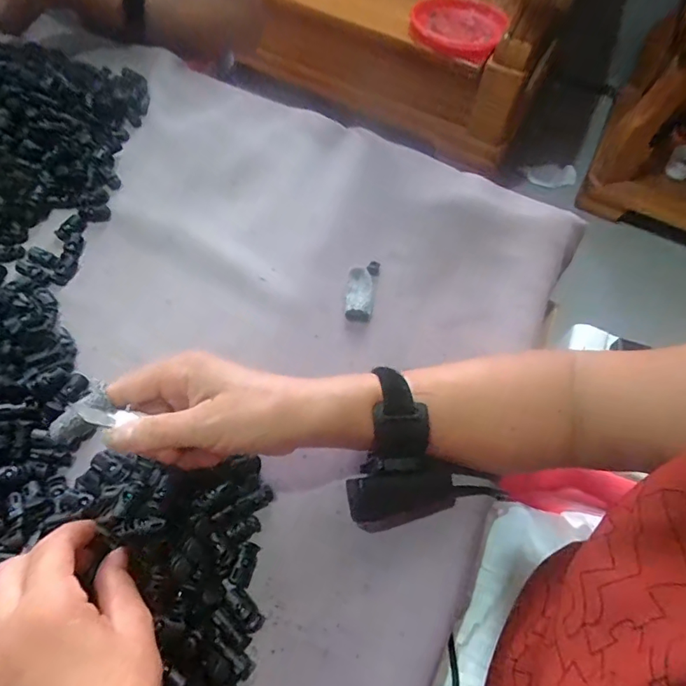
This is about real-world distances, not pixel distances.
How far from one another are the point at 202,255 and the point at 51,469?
0.224 m

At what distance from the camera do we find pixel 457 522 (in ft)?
1.158

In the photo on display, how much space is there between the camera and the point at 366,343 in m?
0.435

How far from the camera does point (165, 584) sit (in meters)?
0.289

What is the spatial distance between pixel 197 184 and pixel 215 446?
346mm

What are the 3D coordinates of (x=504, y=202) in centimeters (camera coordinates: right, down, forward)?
(17.6, -15.3, 51.4)

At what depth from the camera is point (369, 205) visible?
51.0 centimetres

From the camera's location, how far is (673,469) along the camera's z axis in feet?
0.750

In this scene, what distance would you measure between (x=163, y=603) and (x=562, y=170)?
1458 millimetres

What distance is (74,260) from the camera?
44.4 centimetres

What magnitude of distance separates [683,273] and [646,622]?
1456 mm

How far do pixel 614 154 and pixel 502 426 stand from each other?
1.081m

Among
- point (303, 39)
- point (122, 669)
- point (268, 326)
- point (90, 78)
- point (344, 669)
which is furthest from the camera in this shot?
point (303, 39)

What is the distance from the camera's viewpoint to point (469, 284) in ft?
1.535

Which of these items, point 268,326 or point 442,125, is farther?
point 442,125

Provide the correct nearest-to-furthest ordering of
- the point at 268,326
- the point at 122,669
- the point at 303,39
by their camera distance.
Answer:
the point at 122,669, the point at 268,326, the point at 303,39

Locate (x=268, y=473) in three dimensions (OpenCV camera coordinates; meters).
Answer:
(-0.056, 0.098, 0.356)

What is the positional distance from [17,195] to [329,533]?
42.6 centimetres

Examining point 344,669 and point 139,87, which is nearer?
point 344,669

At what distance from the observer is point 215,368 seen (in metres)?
0.291

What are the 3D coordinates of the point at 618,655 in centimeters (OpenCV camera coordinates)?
(12.4, 14.1, 21.3)

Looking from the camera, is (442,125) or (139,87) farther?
(442,125)

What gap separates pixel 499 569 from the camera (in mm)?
387
